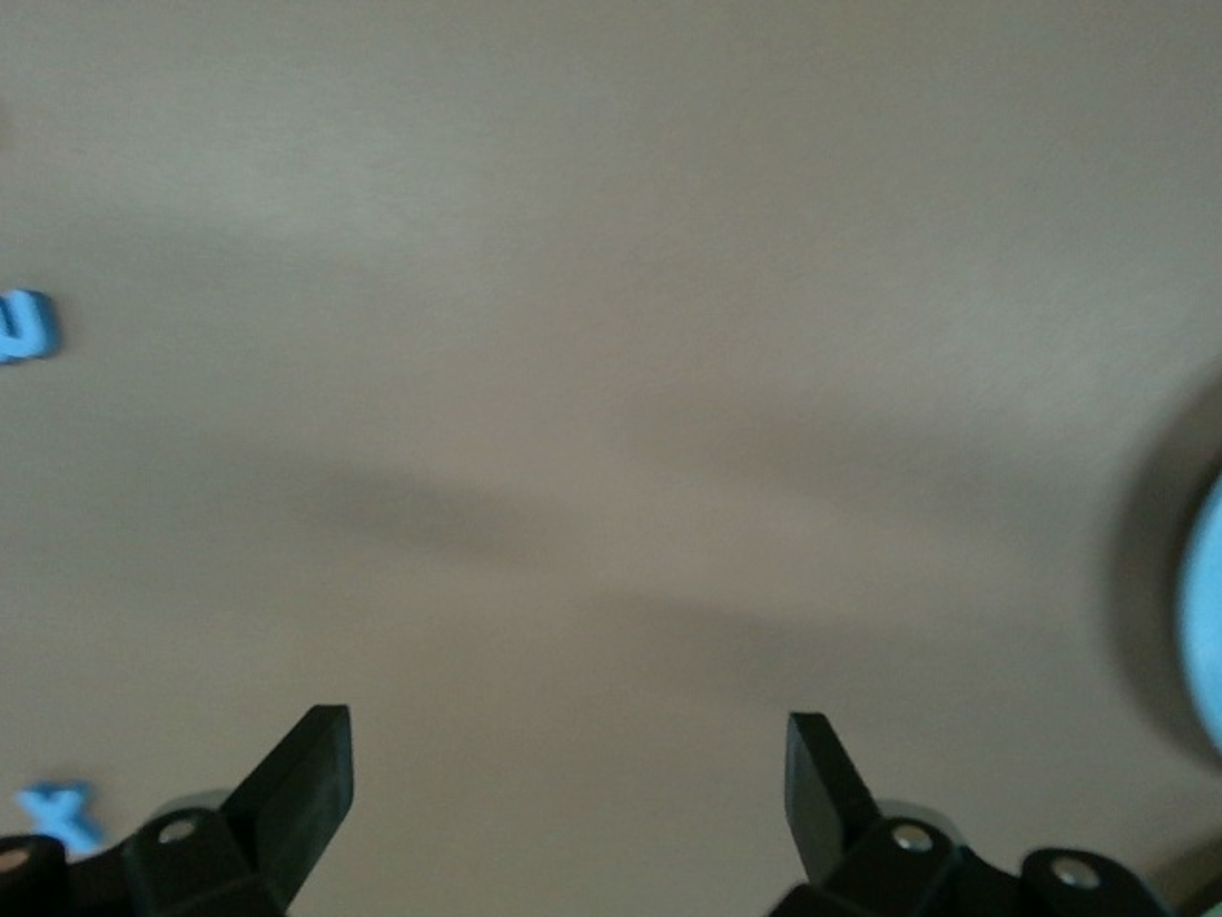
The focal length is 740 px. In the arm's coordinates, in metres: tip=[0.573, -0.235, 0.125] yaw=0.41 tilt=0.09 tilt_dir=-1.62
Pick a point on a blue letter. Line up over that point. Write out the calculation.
Blue letter: pixel (21, 323)
Going straight down, the gripper lands at: (603, 569)
Gap right in the picture ≈ -0.217 m
Gap up in the picture ≈ 0.100 m
Picture right, in the arm's axes = (cos(yaw), sin(yaw)) = (cos(0.41), sin(0.41)) = (0.917, 0.399)
Picture up, in the arm's axes = (-sin(yaw), cos(yaw)) = (-0.399, 0.917)
Move = gap right × picture right + gap up × picture up = -0.217 × (0.917, 0.399) + 0.100 × (-0.399, 0.917) = (-0.239, 0.005) m
Target = tip + move = (0.573, -0.235) + (-0.239, 0.005) = (0.334, -0.230) m
Length of the move = √((-0.239)² + 0.005²) = 0.239 m
Lined up before the move (within 0.02 m)? 0.239 ≥ 0.02, so no
